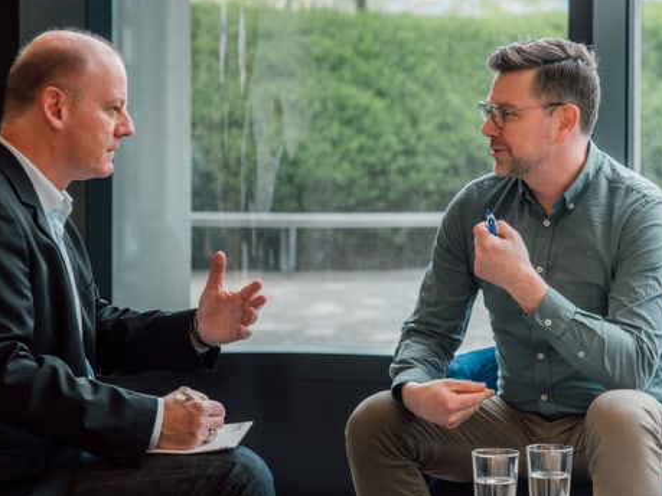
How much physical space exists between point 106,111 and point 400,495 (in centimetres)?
93

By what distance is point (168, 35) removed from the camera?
4453 mm

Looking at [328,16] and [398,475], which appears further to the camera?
[328,16]

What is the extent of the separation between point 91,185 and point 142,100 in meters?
0.32

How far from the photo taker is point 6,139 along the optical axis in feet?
8.02

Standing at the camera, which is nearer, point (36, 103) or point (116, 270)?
point (36, 103)

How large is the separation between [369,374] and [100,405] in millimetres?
2107

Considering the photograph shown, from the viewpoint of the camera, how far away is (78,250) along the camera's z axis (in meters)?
2.62

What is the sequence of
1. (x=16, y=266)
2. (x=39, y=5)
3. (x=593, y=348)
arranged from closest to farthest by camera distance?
(x=16, y=266) < (x=593, y=348) < (x=39, y=5)

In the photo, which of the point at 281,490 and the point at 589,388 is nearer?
the point at 589,388

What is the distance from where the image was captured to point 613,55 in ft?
13.2

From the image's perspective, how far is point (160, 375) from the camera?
4.38 m

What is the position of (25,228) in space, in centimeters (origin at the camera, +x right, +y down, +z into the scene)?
(-48, -3, 230)

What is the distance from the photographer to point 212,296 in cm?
265

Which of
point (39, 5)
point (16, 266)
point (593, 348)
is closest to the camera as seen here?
point (16, 266)

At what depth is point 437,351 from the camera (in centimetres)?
304

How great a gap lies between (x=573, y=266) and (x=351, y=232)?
1.54m

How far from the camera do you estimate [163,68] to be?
4.46 metres

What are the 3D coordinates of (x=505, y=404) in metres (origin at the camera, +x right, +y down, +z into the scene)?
(0.36, 0.32, 2.99)

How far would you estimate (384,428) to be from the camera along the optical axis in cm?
282

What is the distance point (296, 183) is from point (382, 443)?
175 cm

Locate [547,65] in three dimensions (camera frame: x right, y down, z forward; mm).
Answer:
(447, -377, 3002)

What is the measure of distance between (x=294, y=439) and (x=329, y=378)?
0.21 metres
